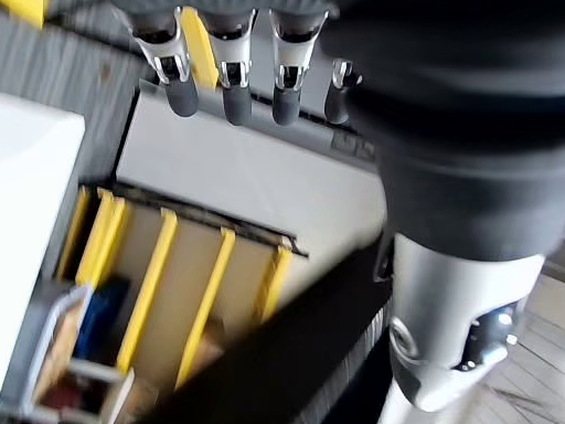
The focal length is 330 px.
Query: From the viewpoint of this shot, is the spot at pixel (35, 30) under 530 millimeters away?
Result: No.
Query: Distance, the spot at pixel (471, 166) to the spot at pixel (490, 81)?
Result: Straight line: 15 millimeters.
Query: Quick one: depth of the spot at pixel (433, 285)?
Result: About 117 millimeters.
Query: From this vantage point, how far off is the spot at pixel (438, 388)?
Result: It's about 147 millimeters away.
